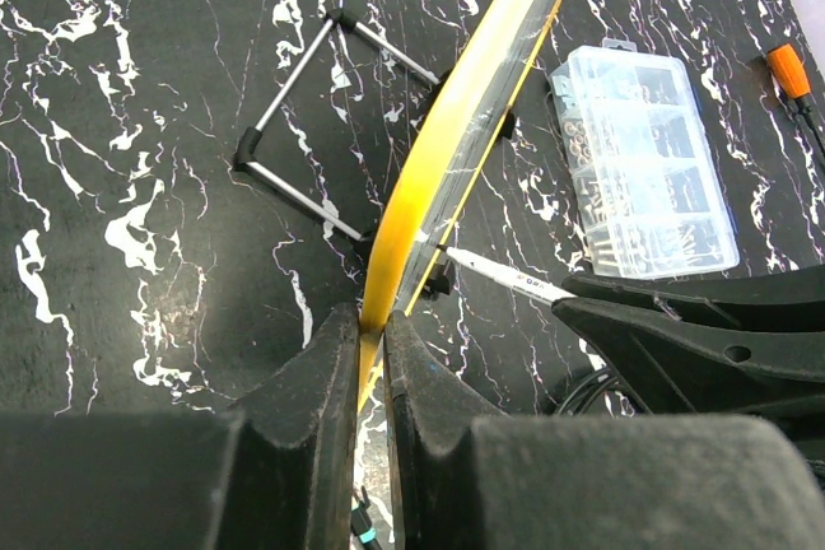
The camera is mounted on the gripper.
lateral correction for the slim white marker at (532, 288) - right
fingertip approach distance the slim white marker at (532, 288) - 8 centimeters
